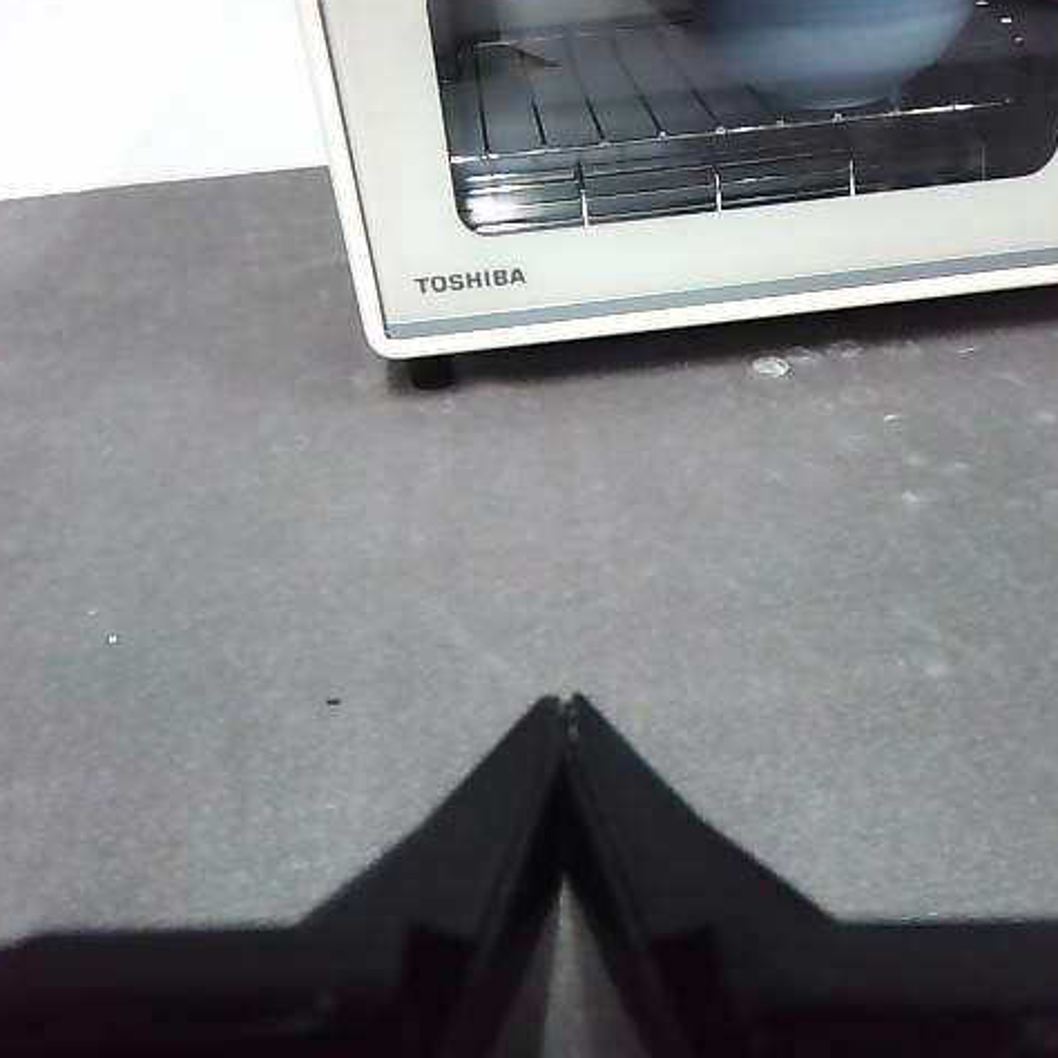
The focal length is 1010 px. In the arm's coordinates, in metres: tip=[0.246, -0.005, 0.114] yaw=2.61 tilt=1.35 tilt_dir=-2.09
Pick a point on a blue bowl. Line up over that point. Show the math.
Blue bowl: at (829, 47)
Spot straight below the gripper: below the picture
Offset right in the picture ≈ 0.097 m
Offset up in the picture ≈ 0.307 m
Picture right, in the arm's axes = (cos(yaw), sin(yaw)) = (cos(2.61), sin(2.61)) = (-0.862, 0.507)
Picture up, in the arm's axes = (-sin(yaw), cos(yaw)) = (-0.507, -0.862)
Move = offset right × picture right + offset up × picture up = 0.097 × (-0.862, 0.507) + 0.307 × (-0.507, -0.862) = (-0.239, -0.215) m
Target = tip + move = (0.246, -0.005) + (-0.239, -0.215) = (0.007, -0.220) m
Distance to move = √((-0.239)² + (-0.215)²) = 0.321 m
Lined up to begin with (within 0.02 m)? 0.321 ≥ 0.02, so no
